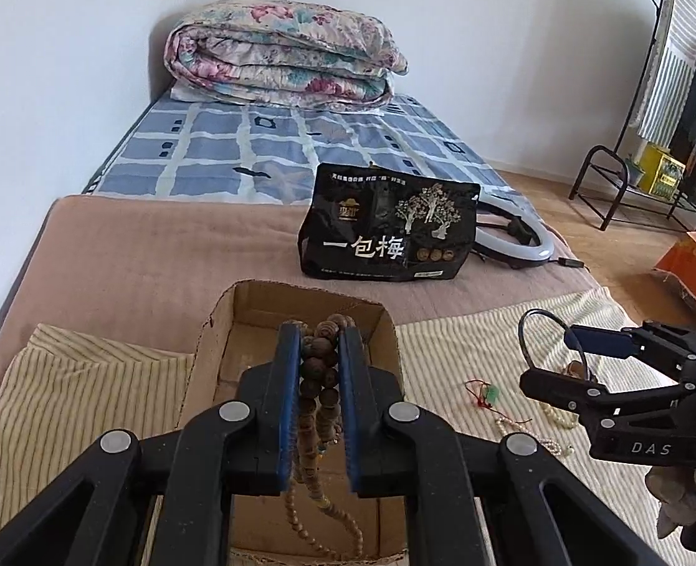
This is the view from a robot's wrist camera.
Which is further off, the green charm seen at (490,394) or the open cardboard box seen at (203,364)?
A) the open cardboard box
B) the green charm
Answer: B
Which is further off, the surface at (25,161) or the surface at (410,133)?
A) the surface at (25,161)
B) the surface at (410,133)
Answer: B
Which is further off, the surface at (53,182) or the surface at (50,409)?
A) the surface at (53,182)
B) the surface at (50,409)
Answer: A
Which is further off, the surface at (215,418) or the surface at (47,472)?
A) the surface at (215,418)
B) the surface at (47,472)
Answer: B
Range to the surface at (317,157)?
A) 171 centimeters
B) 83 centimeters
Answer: B
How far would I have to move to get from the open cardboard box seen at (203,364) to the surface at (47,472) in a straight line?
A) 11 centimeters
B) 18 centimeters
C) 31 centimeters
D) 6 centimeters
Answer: B
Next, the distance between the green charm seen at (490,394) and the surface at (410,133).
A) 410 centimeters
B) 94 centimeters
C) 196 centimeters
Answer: B
